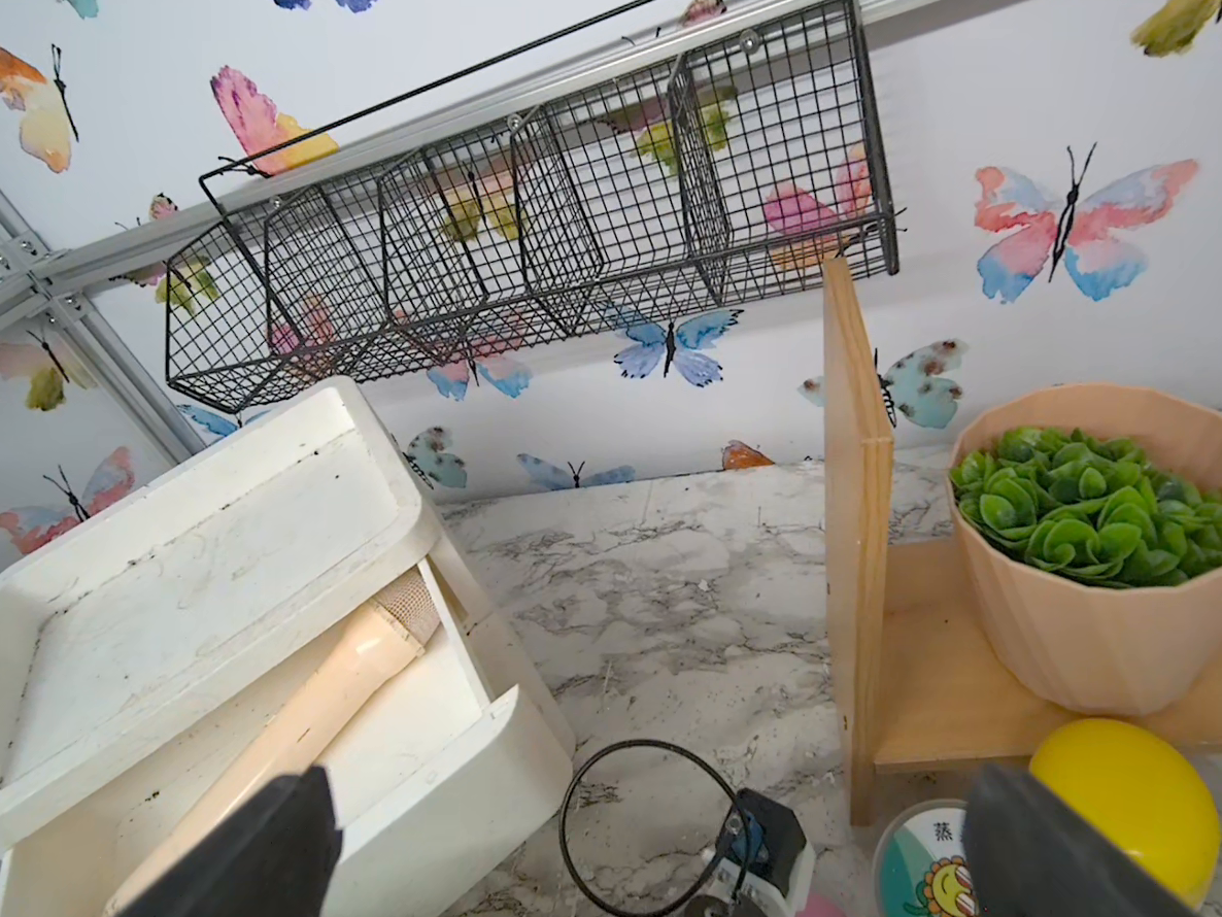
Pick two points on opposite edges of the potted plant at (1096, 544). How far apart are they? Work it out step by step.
Actual span ≈ 16.3 cm
Endpoints: (1042, 696), (1152, 390)
Apparent span = √((1152 - 1042)² + (696 - 390)²) = 325 px
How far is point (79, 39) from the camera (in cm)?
59.3
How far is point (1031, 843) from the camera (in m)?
0.083
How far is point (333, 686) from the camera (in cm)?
40.5
